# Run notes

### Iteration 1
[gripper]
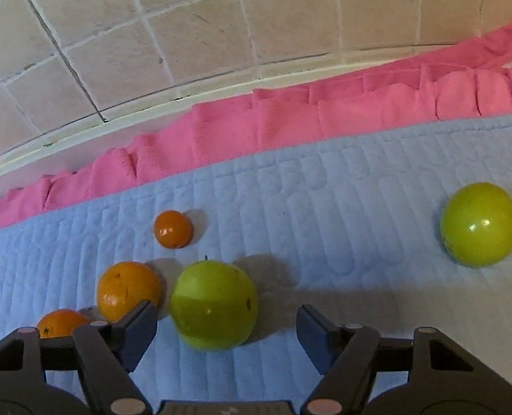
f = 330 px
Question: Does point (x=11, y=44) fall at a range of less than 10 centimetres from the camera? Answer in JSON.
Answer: {"answer": false}

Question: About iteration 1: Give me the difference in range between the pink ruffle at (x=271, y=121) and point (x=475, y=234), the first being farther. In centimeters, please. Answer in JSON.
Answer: {"answer_cm": 10.3}

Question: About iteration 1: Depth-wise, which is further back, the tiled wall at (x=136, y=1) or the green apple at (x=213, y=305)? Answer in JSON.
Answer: {"answer": "tiled wall"}


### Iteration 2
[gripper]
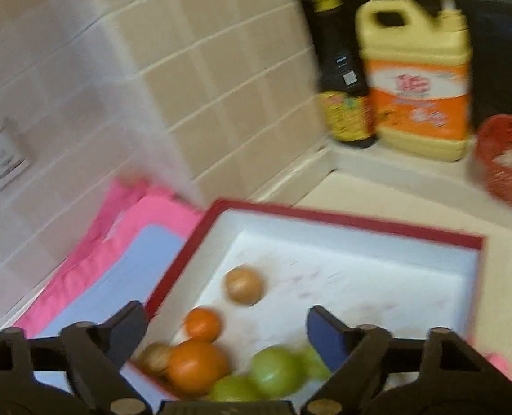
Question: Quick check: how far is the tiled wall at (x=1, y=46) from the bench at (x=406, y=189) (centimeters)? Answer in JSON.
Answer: {"answer_cm": 63.5}

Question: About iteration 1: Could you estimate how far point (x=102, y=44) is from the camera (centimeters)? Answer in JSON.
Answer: {"answer_cm": 23.2}

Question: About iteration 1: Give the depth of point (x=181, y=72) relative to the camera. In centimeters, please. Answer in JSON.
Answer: {"answer_cm": 26.8}

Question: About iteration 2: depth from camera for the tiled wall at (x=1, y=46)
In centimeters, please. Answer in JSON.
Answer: {"answer_cm": 34.1}

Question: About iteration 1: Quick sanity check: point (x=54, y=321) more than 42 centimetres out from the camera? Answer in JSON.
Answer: {"answer": false}

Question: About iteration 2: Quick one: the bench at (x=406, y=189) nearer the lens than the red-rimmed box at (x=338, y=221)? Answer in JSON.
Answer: {"answer": false}

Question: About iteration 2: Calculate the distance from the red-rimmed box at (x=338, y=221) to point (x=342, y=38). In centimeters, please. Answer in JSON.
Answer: {"answer_cm": 27.4}

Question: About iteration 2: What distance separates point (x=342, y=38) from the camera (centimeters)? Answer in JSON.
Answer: {"answer_cm": 42.4}

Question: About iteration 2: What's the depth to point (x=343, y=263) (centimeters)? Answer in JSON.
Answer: {"answer_cm": 35.3}

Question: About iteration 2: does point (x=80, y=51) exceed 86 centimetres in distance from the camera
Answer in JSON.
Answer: {"answer": false}

